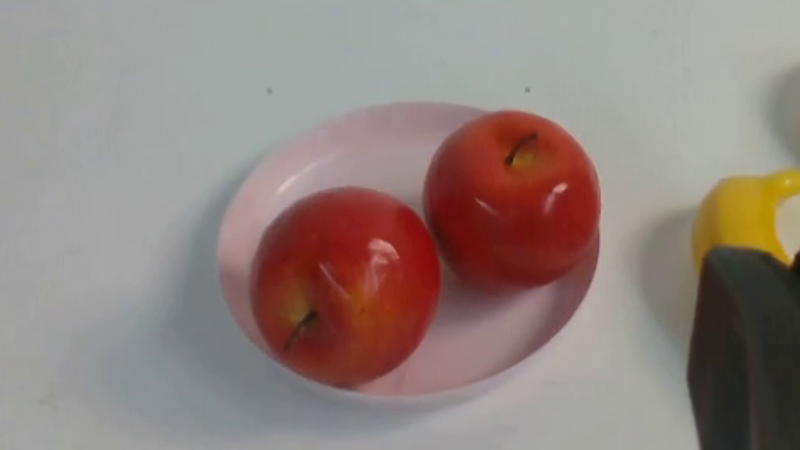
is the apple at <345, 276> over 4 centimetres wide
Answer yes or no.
yes
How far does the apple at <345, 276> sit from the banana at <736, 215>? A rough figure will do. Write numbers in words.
eighteen centimetres
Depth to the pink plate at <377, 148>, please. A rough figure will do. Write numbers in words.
fifty-two centimetres
